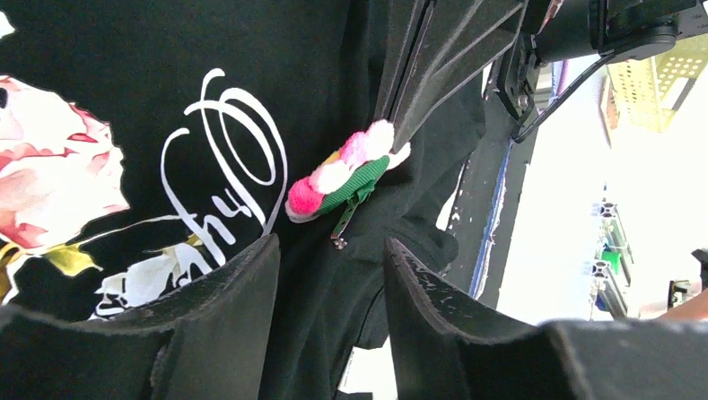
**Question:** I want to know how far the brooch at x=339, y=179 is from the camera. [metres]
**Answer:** I'd estimate 0.153 meters.

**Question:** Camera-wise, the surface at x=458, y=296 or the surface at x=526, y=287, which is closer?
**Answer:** The surface at x=458, y=296 is closer.

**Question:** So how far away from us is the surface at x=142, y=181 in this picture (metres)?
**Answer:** I'd estimate 0.141 meters.

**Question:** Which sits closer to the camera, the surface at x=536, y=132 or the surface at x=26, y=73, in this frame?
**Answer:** The surface at x=26, y=73 is closer.

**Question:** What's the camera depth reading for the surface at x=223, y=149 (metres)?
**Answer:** Somewhere near 0.166 meters.

